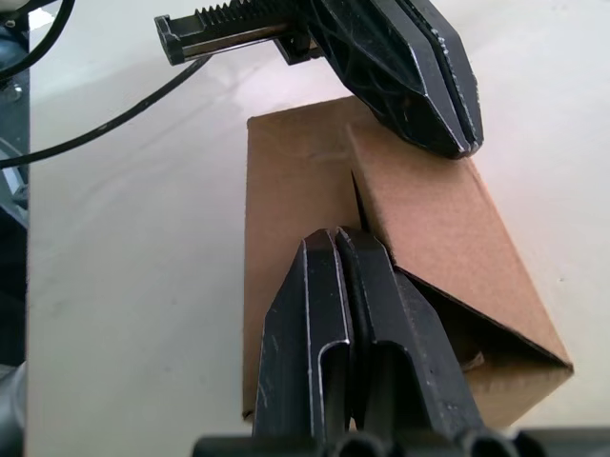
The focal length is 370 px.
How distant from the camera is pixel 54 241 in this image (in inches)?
8.45

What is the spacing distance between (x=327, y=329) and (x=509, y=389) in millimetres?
45

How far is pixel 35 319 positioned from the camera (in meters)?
0.18

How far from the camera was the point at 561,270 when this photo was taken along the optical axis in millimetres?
139

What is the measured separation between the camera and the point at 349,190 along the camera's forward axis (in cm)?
11.0

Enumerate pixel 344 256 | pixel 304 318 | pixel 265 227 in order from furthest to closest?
pixel 265 227 → pixel 344 256 → pixel 304 318

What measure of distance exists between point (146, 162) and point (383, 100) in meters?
0.18

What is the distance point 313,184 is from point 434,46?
49mm

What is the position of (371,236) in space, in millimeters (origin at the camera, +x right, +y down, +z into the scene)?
(16, 3, 90)

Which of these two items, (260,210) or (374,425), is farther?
(260,210)

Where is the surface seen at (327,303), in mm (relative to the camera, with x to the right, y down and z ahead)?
(4, 14, 66)

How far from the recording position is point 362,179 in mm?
104

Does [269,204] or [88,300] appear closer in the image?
[269,204]

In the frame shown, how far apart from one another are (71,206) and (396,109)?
213 millimetres

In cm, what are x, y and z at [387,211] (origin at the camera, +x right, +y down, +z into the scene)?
(2.1, -0.3, 9.4)

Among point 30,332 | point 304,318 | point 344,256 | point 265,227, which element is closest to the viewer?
point 304,318

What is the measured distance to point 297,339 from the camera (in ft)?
0.20

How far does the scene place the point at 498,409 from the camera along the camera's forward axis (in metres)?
0.08

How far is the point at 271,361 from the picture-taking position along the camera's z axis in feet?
0.20

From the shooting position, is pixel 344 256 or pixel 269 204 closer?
pixel 344 256

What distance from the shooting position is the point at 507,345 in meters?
0.08

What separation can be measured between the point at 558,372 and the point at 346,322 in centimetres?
4.8

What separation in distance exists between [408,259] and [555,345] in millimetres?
33
